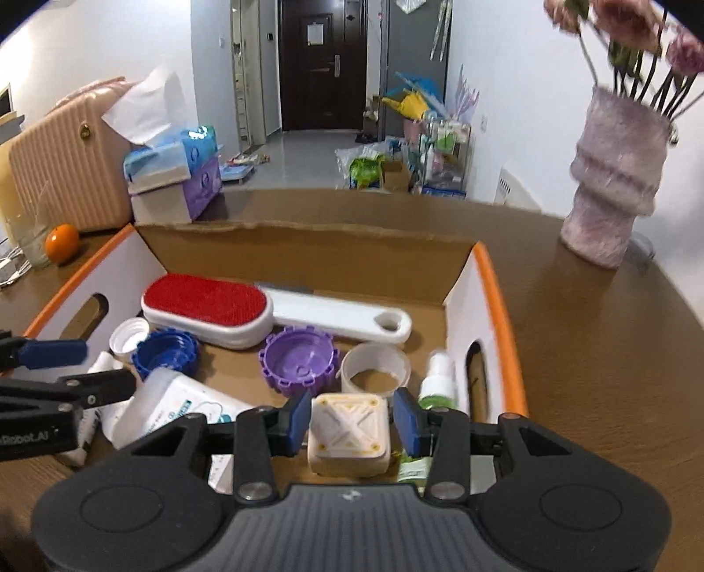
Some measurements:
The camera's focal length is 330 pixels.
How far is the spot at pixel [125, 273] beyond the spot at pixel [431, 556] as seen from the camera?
213 mm
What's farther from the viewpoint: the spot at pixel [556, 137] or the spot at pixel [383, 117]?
the spot at pixel [383, 117]
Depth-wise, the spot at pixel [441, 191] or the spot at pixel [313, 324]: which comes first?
the spot at pixel [313, 324]
